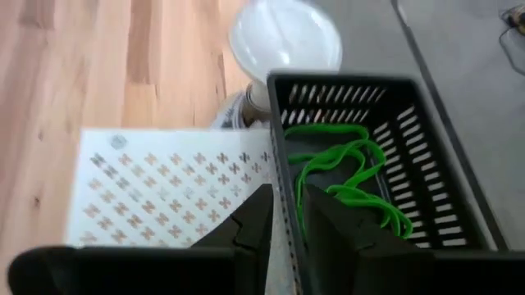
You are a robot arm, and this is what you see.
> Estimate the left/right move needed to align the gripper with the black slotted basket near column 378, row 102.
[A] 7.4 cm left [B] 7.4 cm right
B
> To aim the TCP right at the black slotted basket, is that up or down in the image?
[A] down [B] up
B
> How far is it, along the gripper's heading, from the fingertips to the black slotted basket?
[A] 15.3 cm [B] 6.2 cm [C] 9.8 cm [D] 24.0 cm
C
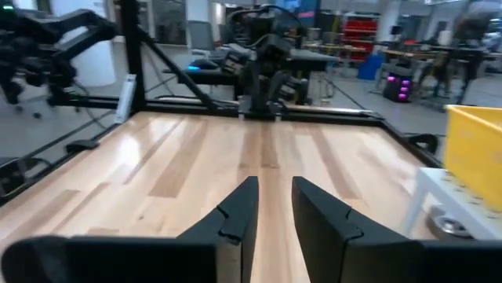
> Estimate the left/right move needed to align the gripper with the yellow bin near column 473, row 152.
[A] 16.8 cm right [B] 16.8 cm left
A
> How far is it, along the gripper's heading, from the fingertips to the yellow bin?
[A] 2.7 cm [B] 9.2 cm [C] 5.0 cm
B
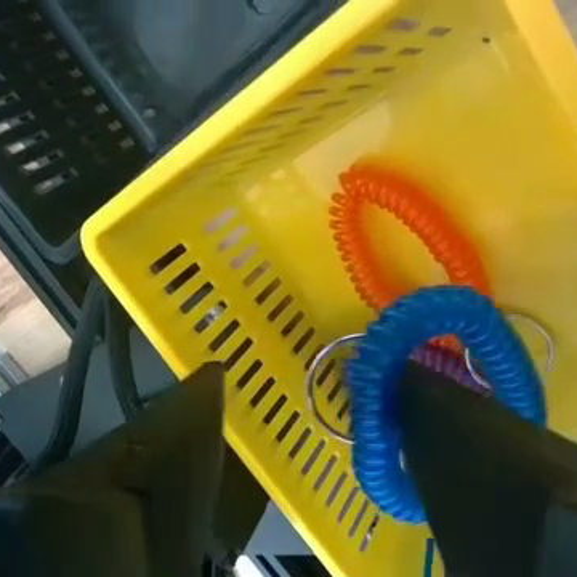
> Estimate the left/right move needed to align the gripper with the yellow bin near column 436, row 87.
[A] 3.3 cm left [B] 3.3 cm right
B
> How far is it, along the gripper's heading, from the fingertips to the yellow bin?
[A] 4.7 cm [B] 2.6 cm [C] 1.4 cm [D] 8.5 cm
A
